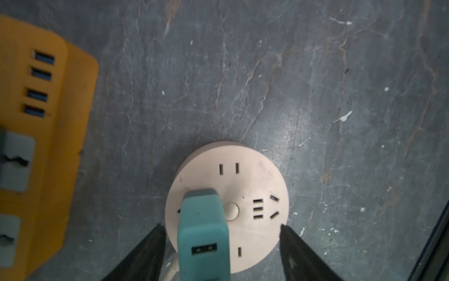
Were both items moved onto the same ray from the camera without changing their distances, which would be the occluded one, the teal plug or the round socket? Answer: the round socket
Suppose a depth sensor read the round socket as exactly as far away as the teal plug, and the reading for the teal plug was accurate. Was the reading for the round socket too low or too high? Answer: too low
